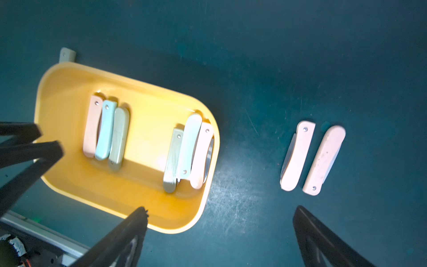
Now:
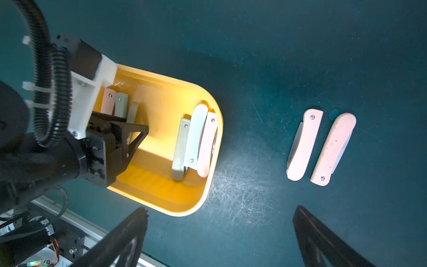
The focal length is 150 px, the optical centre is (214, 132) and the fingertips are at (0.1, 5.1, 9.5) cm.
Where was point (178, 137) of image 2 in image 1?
[170, 147]
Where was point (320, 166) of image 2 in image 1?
[311, 176]
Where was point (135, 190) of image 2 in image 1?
[120, 205]
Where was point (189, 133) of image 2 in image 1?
[182, 143]
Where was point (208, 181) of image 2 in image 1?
[204, 194]
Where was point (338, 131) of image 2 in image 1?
[329, 143]
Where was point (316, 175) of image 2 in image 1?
[308, 185]
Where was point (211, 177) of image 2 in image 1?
[208, 190]
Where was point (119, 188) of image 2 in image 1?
[101, 203]
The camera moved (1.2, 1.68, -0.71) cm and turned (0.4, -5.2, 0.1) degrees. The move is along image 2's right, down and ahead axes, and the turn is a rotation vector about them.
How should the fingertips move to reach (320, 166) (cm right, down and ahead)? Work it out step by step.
Same point in image 1: (311, 176)
Lens distortion: small
Corrected for the turn = (311, 176) rotated by (-0.4, 5.2, -0.1) degrees = (332, 180)
Parallax in y = 180 − 166 = 14 px
Pixels from centre = 180 − 132 = 48 px
Depth = (focal length × move down − pixels from centre × move ahead) / parallax = (150 × 1.68 − 48 × (-0.71)) / 14 = (252 − (-34.08)) / 14 = 286.08 / 14 = 20.4 cm
Right of the camera ≈ 14.5 cm
Down from the camera ≈ 4.3 cm
Offset = (right, down, depth) − fingertips = (14.5, 4.3, 20.4) − (0.1, 5.1, 9.5) = (14.4, -0.8, 10.9) cm
Between the fingers? no
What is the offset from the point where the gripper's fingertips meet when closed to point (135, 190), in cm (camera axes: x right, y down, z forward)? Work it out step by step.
Same point in image 1: (120, 205)
Lens distortion: small, but non-square pixels can throw off triangulation
Estimated depth ≈ 22.1 cm
Right of the camera ≈ -11.6 cm
Down from the camera ≈ 8.1 cm
Offset = (right, down, depth) − fingertips = (-11.6, 8.1, 22.1) − (0.1, 5.1, 9.5) = (-11.7, 3.0, 12.6) cm
Between the fingers? no
